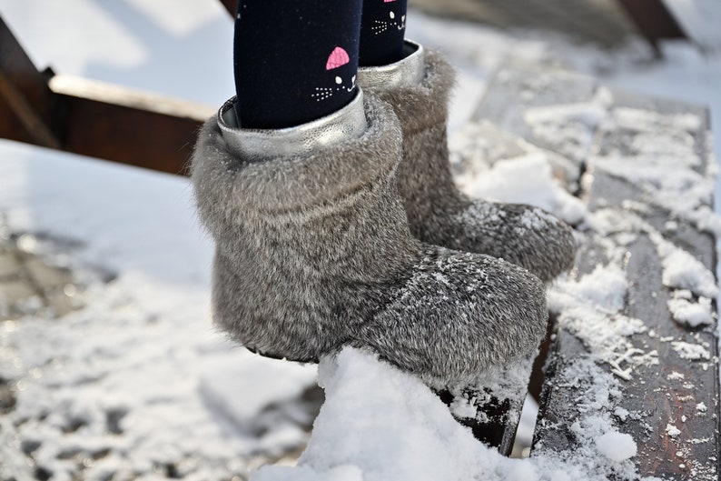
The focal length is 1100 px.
What is the longest measurement of the boot fur trim at (x=292, y=172)? Give it in meters. Return JSON. Answer: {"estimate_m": 0.125}
What does the ice chunk at (x=617, y=445) measure lengthwise? Give it in meters. Return JSON. Answer: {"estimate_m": 0.026}
depth from camera for the silver leather boot cuff at (x=292, y=135)
Give it in meters. Return JSON. Answer: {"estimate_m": 0.657}
How far back from the lens is the boot fur trim at (x=292, y=172)? Give it in meters. Return JSON. Answer: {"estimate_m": 0.651}
